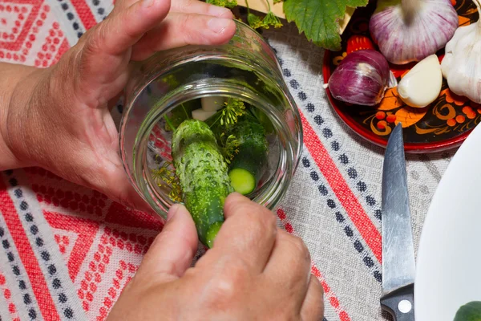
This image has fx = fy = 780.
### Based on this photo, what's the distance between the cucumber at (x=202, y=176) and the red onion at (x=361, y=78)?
15.6 cm

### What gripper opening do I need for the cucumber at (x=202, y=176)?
2.7 cm

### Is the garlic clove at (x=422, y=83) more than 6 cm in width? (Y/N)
N

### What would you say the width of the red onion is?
3.9 cm

